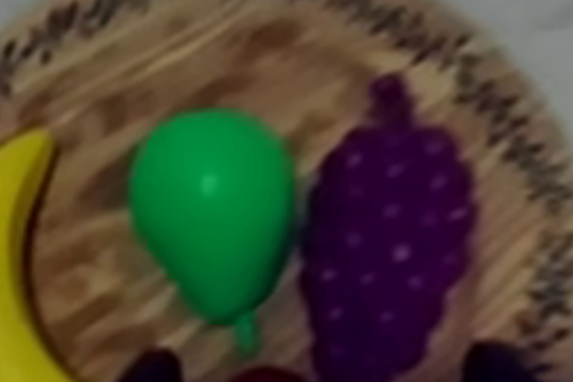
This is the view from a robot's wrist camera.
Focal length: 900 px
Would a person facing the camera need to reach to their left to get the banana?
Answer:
no
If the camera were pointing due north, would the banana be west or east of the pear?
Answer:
west
